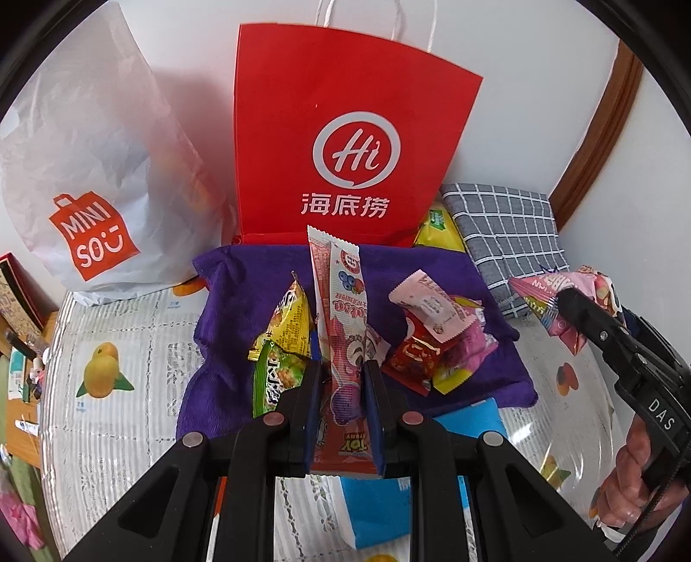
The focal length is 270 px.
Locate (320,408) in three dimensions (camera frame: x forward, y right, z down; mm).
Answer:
(100, -8, 43)

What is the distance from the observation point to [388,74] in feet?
0.517

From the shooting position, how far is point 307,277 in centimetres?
30.8

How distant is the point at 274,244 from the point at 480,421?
277mm

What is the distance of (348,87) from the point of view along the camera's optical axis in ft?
0.542

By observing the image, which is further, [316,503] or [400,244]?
[400,244]

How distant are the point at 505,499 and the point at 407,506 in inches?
5.30

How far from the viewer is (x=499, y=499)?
41mm

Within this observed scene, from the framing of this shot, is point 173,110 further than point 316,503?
Yes

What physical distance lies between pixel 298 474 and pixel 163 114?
27.3 cm

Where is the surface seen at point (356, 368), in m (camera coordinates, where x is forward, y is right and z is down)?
(0.109, 0.007, 0.029)

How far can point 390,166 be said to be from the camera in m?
0.238

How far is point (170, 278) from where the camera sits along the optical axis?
253 millimetres

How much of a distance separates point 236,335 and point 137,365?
118mm

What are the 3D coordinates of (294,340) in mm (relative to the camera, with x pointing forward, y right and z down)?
(226, -39, 34)

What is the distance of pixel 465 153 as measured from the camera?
13.97 inches

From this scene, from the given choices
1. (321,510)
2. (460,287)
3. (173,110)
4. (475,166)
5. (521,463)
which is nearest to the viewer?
(521,463)

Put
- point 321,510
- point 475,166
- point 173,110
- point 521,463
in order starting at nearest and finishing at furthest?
point 521,463, point 321,510, point 173,110, point 475,166

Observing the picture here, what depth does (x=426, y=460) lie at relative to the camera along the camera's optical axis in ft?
0.195

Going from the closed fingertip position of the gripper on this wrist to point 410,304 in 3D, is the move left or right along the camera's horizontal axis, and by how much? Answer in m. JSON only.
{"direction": "right", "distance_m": 0.065}

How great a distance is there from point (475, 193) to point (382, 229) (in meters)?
0.210

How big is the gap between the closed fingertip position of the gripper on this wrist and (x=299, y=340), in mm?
102

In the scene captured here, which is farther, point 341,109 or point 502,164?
point 502,164

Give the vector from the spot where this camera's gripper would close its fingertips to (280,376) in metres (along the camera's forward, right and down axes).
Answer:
(0.066, -0.046, 0.024)

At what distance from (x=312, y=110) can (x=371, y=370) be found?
201 mm

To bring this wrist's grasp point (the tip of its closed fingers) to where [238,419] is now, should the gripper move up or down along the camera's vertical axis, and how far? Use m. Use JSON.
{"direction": "down", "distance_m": 0.060}

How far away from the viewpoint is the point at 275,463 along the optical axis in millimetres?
66
